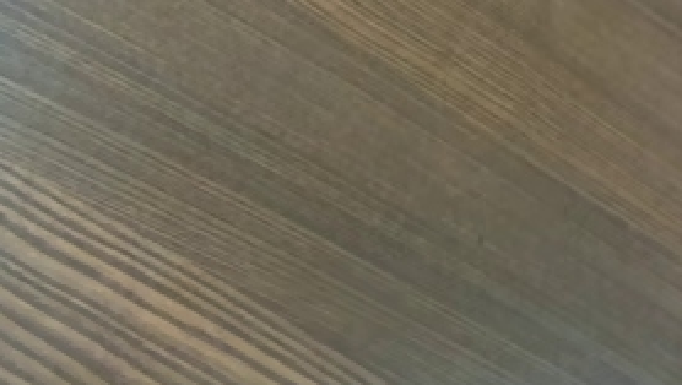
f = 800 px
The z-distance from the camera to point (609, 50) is 40.6 centimetres.
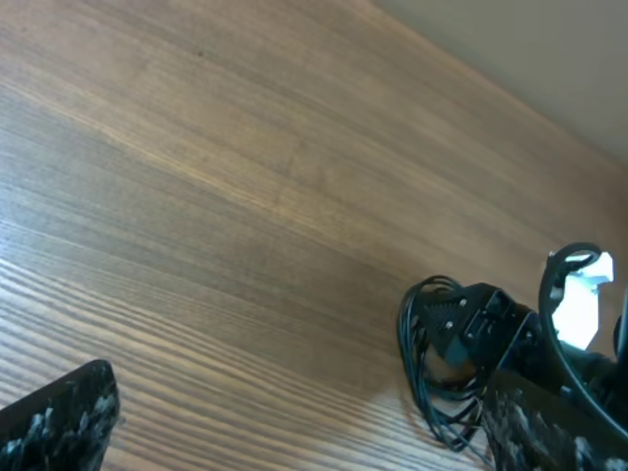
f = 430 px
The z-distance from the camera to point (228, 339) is 33.8 centimetres.
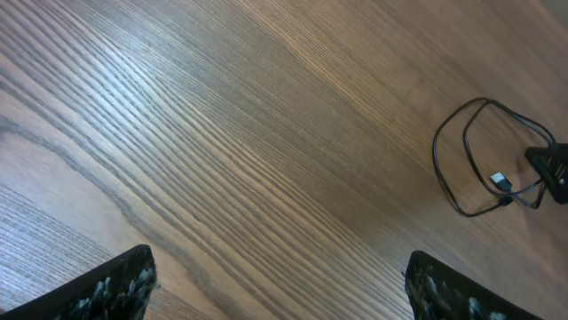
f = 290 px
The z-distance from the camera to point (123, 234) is 25.7 centimetres.
